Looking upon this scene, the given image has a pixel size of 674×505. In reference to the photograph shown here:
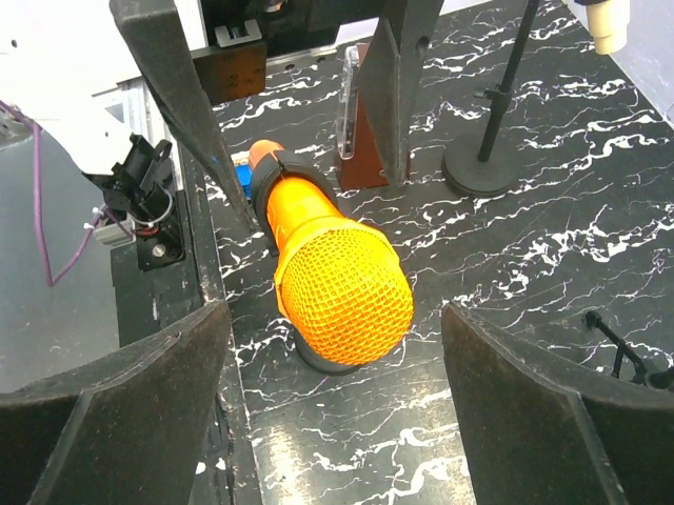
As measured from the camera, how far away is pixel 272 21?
7.90 inches

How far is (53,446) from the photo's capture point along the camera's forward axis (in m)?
0.057

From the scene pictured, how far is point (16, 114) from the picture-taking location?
0.736 m

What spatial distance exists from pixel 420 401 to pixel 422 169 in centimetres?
33.6

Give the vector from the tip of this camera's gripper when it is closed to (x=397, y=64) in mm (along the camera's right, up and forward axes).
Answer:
(31, 115, 54)

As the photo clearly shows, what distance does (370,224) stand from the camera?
1.962 ft

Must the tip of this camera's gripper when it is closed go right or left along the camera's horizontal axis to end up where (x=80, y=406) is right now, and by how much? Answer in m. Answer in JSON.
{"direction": "left", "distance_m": 0.038}

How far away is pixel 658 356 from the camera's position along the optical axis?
1.584ft

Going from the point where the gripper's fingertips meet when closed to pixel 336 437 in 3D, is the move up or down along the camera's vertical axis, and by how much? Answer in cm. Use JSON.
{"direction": "down", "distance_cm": 19.2}

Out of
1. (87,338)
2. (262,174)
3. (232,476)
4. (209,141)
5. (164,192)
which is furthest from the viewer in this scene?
(164,192)

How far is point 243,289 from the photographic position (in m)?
0.575

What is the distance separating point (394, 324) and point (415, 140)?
1.847 ft

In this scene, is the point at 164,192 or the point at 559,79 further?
the point at 559,79

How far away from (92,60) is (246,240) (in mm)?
454

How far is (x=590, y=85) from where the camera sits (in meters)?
0.663

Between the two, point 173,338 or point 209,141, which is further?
point 209,141

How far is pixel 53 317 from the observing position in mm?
589

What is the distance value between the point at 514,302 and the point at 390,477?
0.262 metres

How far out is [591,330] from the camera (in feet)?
1.650

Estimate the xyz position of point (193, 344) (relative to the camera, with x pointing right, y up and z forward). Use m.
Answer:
(-0.039, -0.024, 0.112)

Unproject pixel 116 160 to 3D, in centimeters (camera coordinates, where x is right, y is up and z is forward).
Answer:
(-27.0, 11.8, 50.0)

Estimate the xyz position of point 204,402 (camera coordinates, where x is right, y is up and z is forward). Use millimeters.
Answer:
(-39, -43, 122)

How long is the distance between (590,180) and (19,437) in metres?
0.688

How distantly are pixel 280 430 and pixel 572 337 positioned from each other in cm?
37.3

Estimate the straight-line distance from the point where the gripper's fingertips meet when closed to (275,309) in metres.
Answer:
0.420

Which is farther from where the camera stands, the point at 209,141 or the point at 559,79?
the point at 559,79

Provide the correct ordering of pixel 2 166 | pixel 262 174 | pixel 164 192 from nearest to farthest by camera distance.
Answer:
1. pixel 262 174
2. pixel 164 192
3. pixel 2 166
